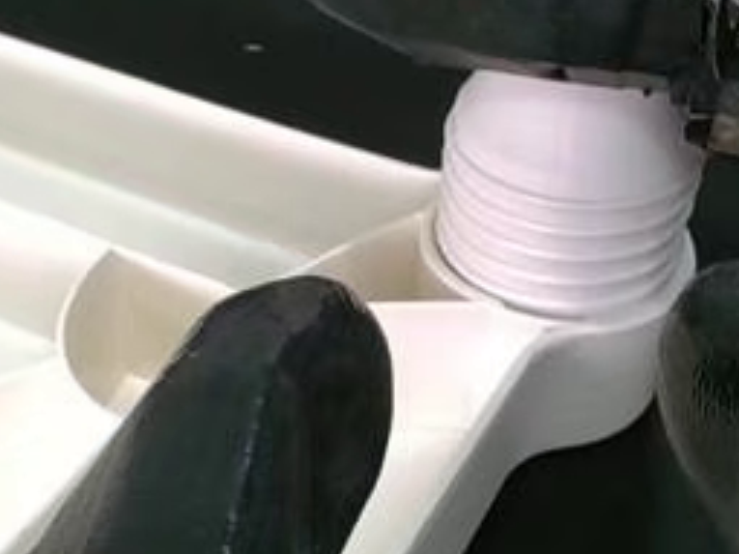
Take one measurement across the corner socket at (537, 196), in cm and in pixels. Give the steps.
Real span ≈ 4.6 cm
Edges: (442, 185), (687, 215)
Apparent span = √((687 - 442)² + (215 - 185)²) = 247 px
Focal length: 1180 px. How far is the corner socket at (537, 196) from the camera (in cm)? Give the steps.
Depth = focal length × real span / apparent span = 1180 × 4.6 / 247 = 22.0 cm
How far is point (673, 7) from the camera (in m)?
0.165
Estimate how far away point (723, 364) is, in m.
0.086
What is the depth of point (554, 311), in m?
0.221
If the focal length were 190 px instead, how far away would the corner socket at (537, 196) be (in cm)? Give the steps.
Depth = focal length × real span / apparent span = 190 × 4.6 / 247 = 3.5 cm
